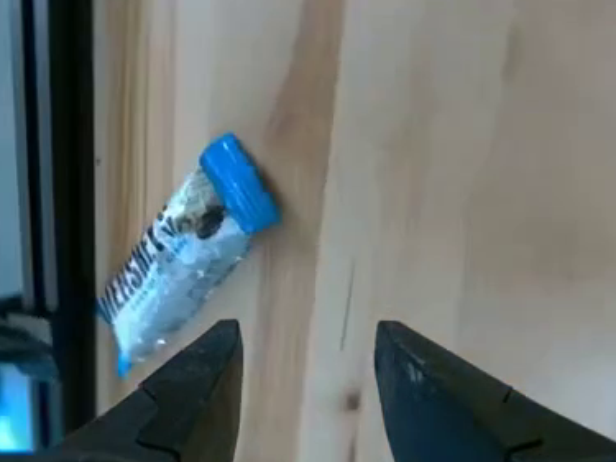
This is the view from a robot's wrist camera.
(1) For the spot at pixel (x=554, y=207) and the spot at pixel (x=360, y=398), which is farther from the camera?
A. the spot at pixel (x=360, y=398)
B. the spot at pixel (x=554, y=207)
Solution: A.
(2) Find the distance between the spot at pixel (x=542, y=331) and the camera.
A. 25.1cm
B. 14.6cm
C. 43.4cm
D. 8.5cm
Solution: B.
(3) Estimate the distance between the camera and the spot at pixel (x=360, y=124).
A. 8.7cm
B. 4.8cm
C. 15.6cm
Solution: C.
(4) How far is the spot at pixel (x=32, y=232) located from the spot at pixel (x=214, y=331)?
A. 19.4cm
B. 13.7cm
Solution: B.
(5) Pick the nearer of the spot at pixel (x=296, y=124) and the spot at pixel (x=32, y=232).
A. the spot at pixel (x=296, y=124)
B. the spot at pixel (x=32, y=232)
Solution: A.
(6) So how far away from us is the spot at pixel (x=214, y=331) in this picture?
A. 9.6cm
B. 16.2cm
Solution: A.
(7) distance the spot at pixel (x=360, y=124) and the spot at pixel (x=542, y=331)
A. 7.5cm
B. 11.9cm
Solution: A.
